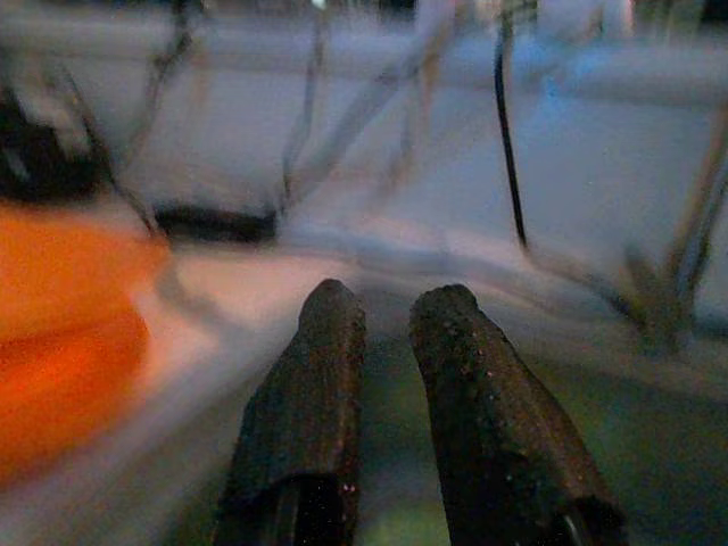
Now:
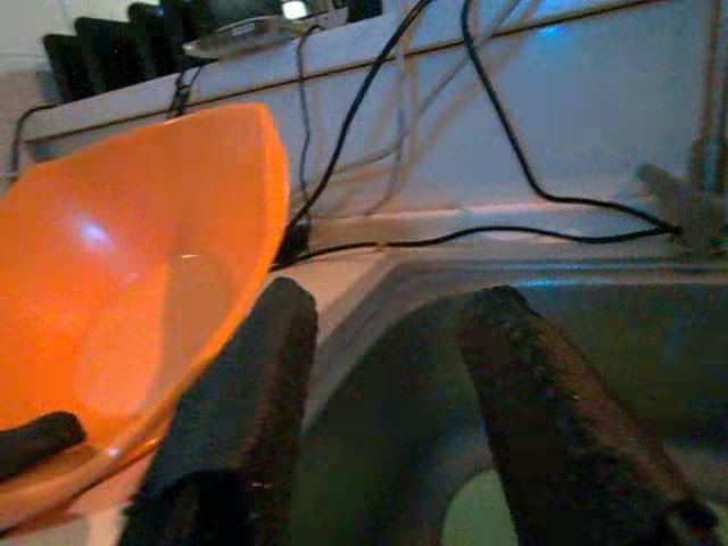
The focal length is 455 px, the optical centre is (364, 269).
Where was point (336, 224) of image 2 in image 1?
[308, 221]
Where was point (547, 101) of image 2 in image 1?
[553, 161]
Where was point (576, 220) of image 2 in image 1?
[547, 283]
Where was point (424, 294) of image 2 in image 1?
[386, 319]
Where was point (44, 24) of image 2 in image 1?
out of view
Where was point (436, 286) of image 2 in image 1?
[399, 313]
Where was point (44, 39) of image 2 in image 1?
out of view
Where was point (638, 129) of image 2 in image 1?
[629, 213]
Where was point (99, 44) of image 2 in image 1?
out of view
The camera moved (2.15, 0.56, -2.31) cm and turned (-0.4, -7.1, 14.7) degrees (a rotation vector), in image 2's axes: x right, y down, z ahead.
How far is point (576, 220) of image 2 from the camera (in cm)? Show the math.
Same point in image 1: (547, 283)
Lens distortion: small
Without the rotation = (547, 283) rotated by (0.4, 7.1, -14.7) degrees = (613, 223)
Parallax in x = 613 − 576 = 37 px
Pixels from centre = 613 − 364 = 249 px
Depth = (focal length × move right − pixels from centre × move ahead) ÷ parallax = (455 × 2.15 − 249 × (-2.31)) ÷ 37 = (978.25 − (-575.19)) ÷ 37 = 1553.44 ÷ 37 = 42.0 cm
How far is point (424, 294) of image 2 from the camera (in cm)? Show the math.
Same point in image 1: (386, 319)
Lens distortion: small
Without the rotation = (386, 319) rotated by (0.4, 7.1, -14.7) degrees = (454, 302)
Parallax in x = 454 − 424 = 30 px
Pixels from centre = 454 − 364 = 90 px
Depth = (focal length × move right − pixels from centre × move ahead) ÷ parallax = (455 × 2.15 − 90 × (-2.31)) ÷ 30 = (978.25 − (-207.9)) ÷ 30 = 1186.15 ÷ 30 = 39.5 cm
